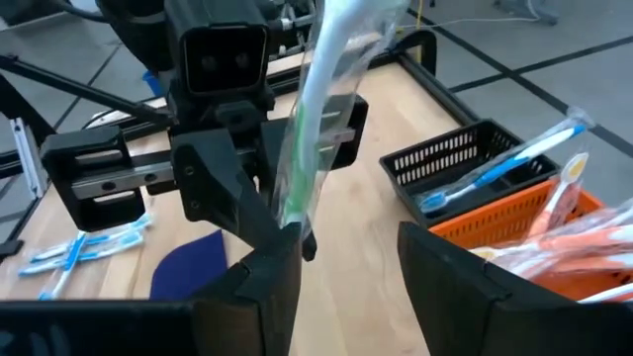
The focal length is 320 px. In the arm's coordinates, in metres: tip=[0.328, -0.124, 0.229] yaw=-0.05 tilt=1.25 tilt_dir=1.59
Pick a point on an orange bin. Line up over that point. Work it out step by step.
Orange bin: pixel (496, 225)
Where the gripper would land: below the image
Error right in the image ~ 0.131 m
Error up in the image ~ 0.141 m
Image right, in the arm's axes = (cos(yaw), sin(yaw)) = (cos(-0.05), sin(-0.05)) = (0.999, -0.050)
Image up, in the arm's axes = (-sin(yaw), cos(yaw)) = (0.050, 0.999)
Move = error right * image right + error up * image up = 0.131 * (0.999, -0.050) + 0.141 * (0.050, 0.999) = (0.138, 0.134) m
New position = tip + move = (0.328, -0.124) + (0.138, 0.134) = (0.466, 0.010) m
Length of the move = sqrt(0.138**2 + 0.134**2) = 0.192 m
Lined up to begin with (within 0.02 m)? 0.192 >= 0.02, so no
